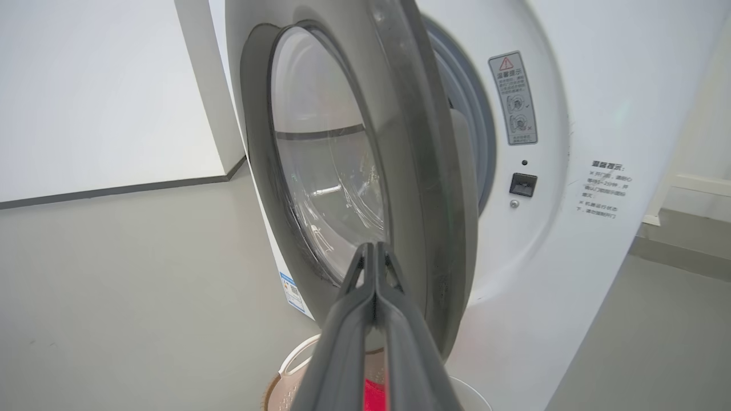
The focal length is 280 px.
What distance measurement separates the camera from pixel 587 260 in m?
0.250

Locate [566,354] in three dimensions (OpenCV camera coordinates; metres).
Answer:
(0.227, 0.166, 0.297)

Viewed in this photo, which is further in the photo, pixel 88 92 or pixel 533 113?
pixel 88 92

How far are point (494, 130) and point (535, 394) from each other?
0.335 meters

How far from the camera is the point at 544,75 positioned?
8.96 inches

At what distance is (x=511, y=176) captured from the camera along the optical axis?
11.19 inches

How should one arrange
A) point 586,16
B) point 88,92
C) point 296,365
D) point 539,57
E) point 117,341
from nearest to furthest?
point 586,16, point 539,57, point 296,365, point 117,341, point 88,92

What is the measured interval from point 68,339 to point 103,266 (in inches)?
13.48

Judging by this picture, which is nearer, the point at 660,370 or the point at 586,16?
the point at 586,16

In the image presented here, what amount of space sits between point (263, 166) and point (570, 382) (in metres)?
0.720

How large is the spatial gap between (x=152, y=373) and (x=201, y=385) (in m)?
0.129

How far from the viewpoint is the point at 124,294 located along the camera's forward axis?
82.3 centimetres

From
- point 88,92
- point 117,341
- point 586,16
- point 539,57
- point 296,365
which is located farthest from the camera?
point 88,92

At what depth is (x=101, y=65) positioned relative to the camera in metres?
1.159

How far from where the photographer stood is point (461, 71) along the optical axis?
27.3cm

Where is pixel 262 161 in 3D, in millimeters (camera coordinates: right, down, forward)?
(-165, -73, 467)

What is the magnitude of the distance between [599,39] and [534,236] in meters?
0.183

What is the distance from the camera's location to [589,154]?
0.222m

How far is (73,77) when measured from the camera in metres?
1.130

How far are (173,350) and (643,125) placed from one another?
88.8cm

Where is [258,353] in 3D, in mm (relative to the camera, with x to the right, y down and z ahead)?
(-233, 340, 633)

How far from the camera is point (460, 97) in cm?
28.2

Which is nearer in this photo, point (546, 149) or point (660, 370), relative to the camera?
point (546, 149)
